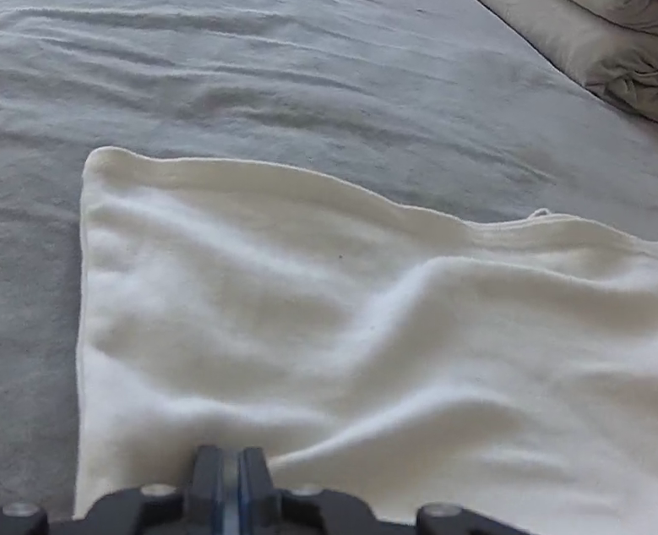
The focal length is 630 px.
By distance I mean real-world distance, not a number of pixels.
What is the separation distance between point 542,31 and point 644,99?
0.499ft

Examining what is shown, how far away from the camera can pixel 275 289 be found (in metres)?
0.213

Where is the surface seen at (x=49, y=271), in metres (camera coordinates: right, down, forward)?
(-0.096, 0.001, 0.202)

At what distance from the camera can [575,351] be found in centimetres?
25.8

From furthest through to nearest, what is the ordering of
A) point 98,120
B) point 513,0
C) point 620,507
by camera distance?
point 513,0 → point 98,120 → point 620,507

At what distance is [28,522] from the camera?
7.9 centimetres

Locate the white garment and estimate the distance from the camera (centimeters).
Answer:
(368, 342), 21.2 centimeters

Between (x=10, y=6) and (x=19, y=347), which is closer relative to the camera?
(x=19, y=347)

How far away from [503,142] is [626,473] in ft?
0.901

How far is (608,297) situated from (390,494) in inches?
7.17

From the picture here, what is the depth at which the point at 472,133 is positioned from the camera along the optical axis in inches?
16.49

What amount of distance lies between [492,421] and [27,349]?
0.149 m

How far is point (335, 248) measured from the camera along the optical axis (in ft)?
0.815

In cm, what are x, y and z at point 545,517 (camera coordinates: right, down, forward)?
(6.9, 7.5, 17.6)

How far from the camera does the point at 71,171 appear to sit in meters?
0.249

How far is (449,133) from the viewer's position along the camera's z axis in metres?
0.404

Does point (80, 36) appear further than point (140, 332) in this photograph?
Yes

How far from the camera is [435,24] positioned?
0.652 m
